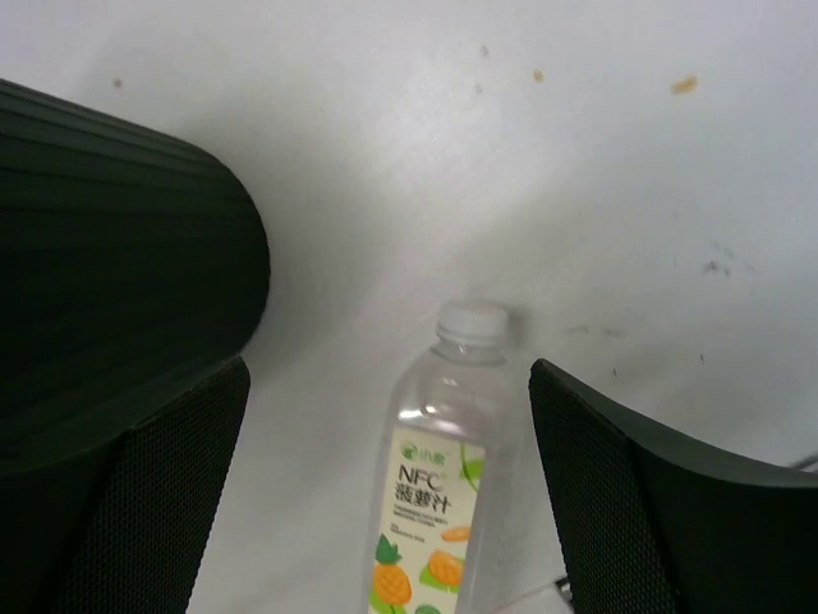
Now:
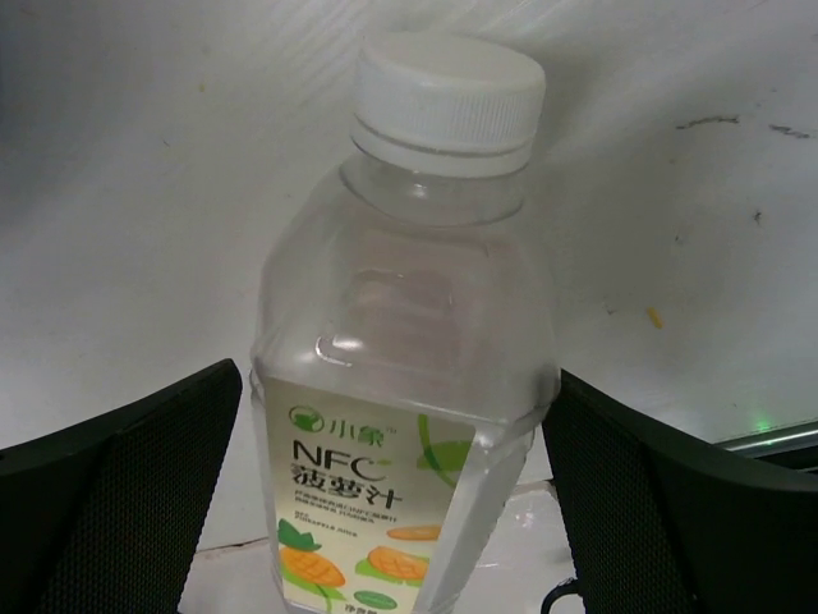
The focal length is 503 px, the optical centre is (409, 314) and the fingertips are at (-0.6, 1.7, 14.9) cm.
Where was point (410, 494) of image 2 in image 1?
[455, 500]
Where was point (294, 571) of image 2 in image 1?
[379, 591]
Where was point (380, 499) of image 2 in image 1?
[439, 506]
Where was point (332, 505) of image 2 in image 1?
[413, 515]
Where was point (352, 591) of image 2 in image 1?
[414, 608]
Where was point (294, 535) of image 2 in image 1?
[387, 549]
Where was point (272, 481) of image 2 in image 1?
[382, 503]
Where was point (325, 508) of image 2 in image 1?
[409, 518]
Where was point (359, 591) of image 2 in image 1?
[419, 607]
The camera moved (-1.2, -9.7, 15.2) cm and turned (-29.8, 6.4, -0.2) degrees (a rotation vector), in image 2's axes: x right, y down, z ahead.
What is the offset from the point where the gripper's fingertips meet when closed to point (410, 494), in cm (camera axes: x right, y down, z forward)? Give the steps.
Same point in image 1: (455, 500)
Lens distortion: small
With the camera's turn undone = (455, 500) rotated by (29.8, -6.4, 0.2) degrees = (396, 229)
Disparity in y = 229 - 494 = -265 px
Pixels from centre = 229 - 314 = -85 px
Depth = (focal length × move down - pixels from centre × move ahead) / disparity = (503 × (-9.7) - (-85) × 15.2) / (-265) = (-4879.1 - (-1292)) / (-265) = -3587.1 / (-265) = 13.5 cm
Right of the camera = (x - centre x) × depth / focal length = (410 - 409) × 13.5 / 503 = 0.0 cm
Down from the camera = (y - centre y) × depth / focal length = (494 - 314) × 13.5 / 503 = 4.8 cm
Offset = (right, down, depth) - fingertips = (0.0, 4.8, 13.5) - (-0.6, 1.7, 14.9) = (0.6, 3.1, -1.4) cm
Between the fingers? maybe
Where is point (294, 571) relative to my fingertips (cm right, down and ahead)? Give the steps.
Same point in image 1: (379, 591)
Lens distortion: small
With the camera's turn undone = (379, 591) rotated by (29.8, -6.4, 0.2) degrees = (328, 307)
Disparity in y = 307 - 571 = -264 px
Pixels from centre = 307 - 314 = -7 px
Depth = (focal length × move down - pixels from centre × move ahead) / disparity = (503 × (-9.7) - (-7) × 15.2) / (-264) = (-4879.1 - (-106.4)) / (-264) = -4772.7 / (-264) = 18.1 cm
Right of the camera = (x - centre x) × depth / focal length = (294 - 409) × 18.1 / 503 = -4.1 cm
Down from the camera = (y - centre y) × depth / focal length = (571 - 314) × 18.1 / 503 = 9.2 cm
Offset = (right, down, depth) - fingertips = (-4.1, 9.2, 18.1) - (-0.6, 1.7, 14.9) = (-3.5, 7.5, 3.2) cm
Between the fingers? no
